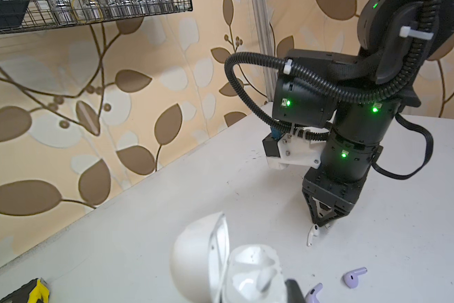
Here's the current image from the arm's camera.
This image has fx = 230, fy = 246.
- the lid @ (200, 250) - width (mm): 19
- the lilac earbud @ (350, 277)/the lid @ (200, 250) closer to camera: lid
